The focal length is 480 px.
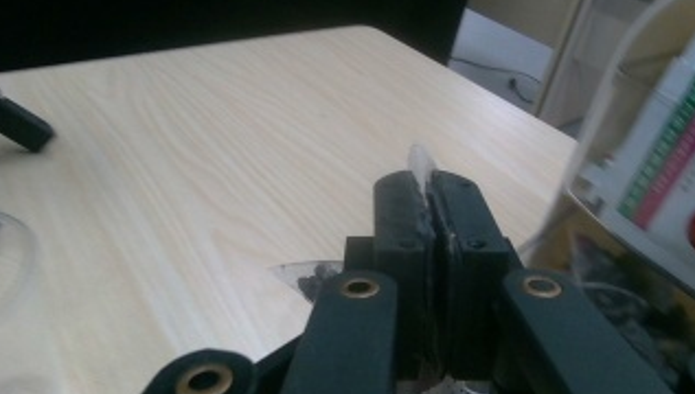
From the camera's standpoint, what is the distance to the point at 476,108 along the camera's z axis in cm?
48.7

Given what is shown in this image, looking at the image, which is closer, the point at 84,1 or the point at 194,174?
the point at 194,174

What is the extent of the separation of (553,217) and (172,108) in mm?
330

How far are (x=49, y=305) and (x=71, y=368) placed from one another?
44 mm

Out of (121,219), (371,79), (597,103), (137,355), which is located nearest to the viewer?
(597,103)

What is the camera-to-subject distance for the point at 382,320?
64 mm

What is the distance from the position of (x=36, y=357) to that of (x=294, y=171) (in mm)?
196

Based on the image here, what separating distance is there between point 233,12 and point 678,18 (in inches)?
34.09

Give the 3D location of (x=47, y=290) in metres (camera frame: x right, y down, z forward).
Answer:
(-0.161, 0.050, 0.267)

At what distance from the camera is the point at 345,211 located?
0.340 meters

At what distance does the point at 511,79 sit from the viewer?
1854 millimetres

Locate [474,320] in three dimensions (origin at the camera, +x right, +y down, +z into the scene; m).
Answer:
(0.021, 0.020, 0.078)

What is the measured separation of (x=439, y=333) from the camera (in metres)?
0.083

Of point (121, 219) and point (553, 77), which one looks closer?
point (121, 219)

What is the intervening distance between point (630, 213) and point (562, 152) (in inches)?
11.08

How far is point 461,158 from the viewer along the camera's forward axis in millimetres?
408

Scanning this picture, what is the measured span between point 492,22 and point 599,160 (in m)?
1.800

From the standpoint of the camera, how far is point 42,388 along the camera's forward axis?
0.744 feet

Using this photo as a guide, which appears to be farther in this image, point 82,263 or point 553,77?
point 553,77

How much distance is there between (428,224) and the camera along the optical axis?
3.54 inches

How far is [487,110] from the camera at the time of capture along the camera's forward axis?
0.483 m

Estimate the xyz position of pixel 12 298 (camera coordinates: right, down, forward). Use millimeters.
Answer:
(-175, 53, 262)

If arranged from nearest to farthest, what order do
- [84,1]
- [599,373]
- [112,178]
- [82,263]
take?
[599,373], [82,263], [112,178], [84,1]
